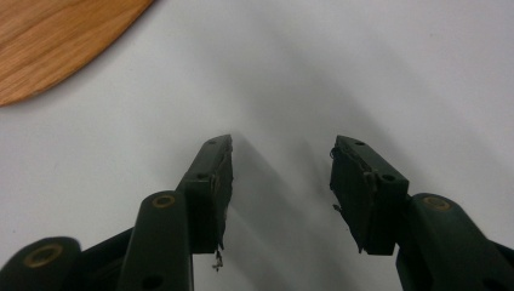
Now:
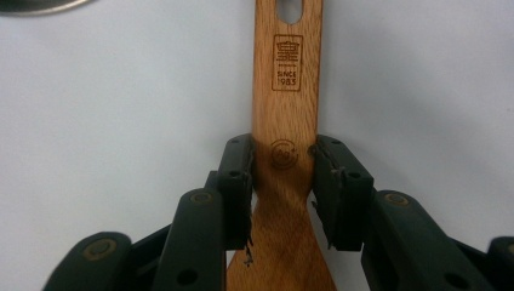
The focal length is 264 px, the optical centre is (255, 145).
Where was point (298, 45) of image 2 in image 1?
out of view
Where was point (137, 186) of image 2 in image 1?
[91, 86]
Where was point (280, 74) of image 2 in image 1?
out of view
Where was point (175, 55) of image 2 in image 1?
out of view
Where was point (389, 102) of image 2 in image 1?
[334, 25]
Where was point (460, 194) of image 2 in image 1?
[403, 110]
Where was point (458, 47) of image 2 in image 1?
out of view
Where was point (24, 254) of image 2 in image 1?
out of view
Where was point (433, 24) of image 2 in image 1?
out of view
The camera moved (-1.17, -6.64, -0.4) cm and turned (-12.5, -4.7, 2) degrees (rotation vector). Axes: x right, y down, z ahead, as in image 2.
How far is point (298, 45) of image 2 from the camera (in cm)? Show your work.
In image 1: out of view, so can't triangulate
Depth: about 8.6 cm
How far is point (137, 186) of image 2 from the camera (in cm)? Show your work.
In image 1: (91, 86)
Lens distortion: small
Without the rotation = (91, 86) rotated by (12.5, 4.7, -2) degrees = (106, 32)
Parallax in y = 32 - 186 = -154 px
Pixels from centre = 32 - 145 = -113 px
Depth = (focal length * move down - pixels from centre * move ahead) / parallax = (264 * (-6.64) - (-113) * (-0.4)) / (-154) = (-1752.96 - 45.2) / (-154) = -1798.16 / (-154) = 11.7 cm
